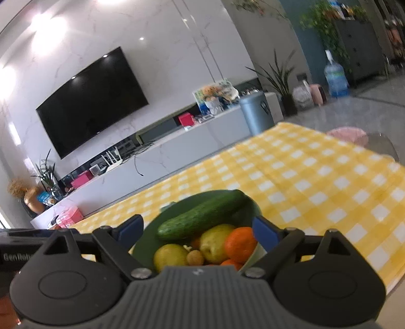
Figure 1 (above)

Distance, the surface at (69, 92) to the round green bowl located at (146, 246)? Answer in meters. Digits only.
2.07
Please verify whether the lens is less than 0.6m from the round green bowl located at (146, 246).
yes
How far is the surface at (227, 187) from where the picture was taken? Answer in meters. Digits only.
0.47
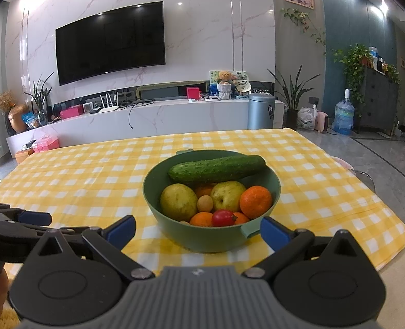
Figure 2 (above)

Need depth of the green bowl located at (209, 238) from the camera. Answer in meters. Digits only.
0.21
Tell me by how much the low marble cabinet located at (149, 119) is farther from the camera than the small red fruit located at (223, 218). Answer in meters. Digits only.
1.54
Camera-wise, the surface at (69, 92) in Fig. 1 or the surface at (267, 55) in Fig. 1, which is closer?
surface at (69, 92) in Fig. 1
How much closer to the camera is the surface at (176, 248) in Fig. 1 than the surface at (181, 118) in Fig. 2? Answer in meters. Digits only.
1.55
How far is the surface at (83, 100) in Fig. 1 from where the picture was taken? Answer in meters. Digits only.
1.67
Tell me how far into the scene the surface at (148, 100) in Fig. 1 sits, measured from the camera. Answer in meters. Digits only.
1.88
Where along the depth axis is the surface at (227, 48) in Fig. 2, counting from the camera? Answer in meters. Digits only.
1.77
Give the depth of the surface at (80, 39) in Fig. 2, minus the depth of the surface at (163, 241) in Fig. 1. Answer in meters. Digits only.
1.09
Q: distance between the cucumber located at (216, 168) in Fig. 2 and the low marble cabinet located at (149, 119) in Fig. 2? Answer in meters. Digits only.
1.63
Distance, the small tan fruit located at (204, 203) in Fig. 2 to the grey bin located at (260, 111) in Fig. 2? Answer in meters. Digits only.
1.55
